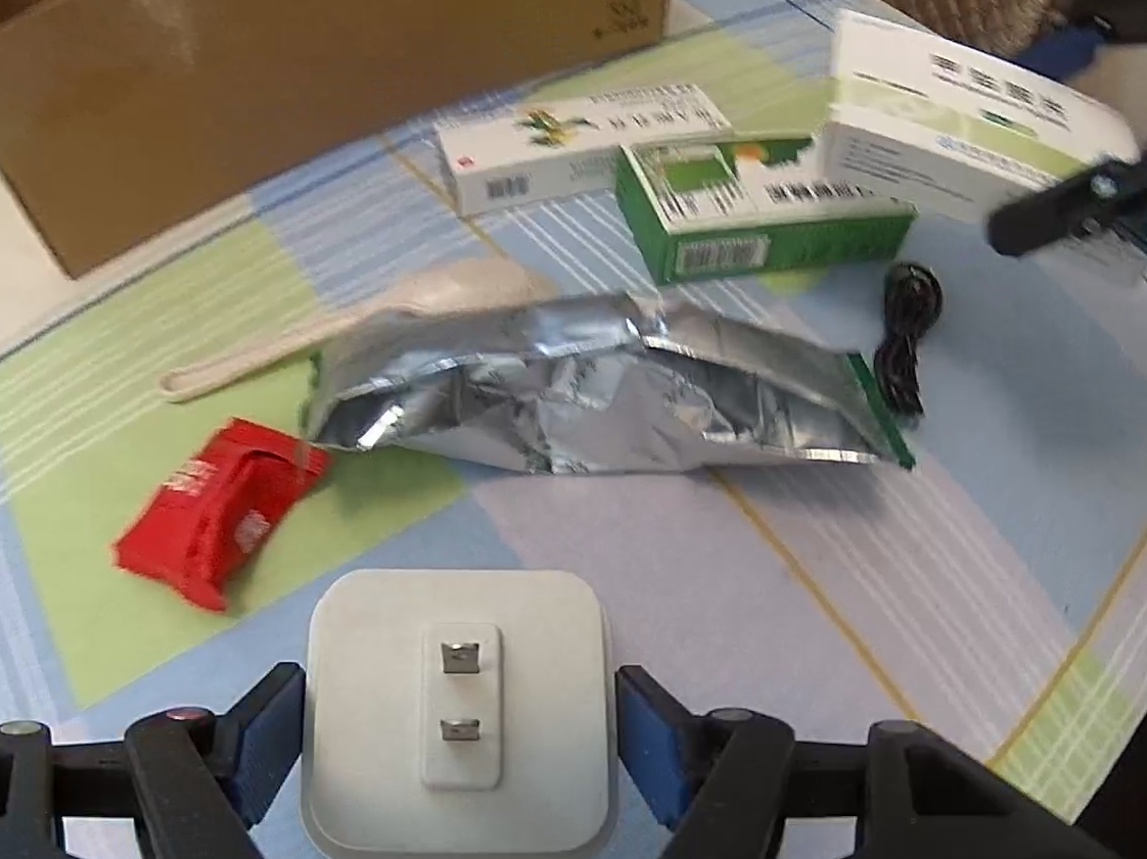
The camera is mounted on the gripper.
(1) which way does the white plug adapter move in the image to get to the green box at [764, 212], up or down?
Solution: up
(2) Up or down: where is the green box at [764, 212] in the image relative to the red snack packet?
Solution: up
(3) which way does the white plug adapter move in the image to get to the silver foil pouch, up or down?
Solution: up
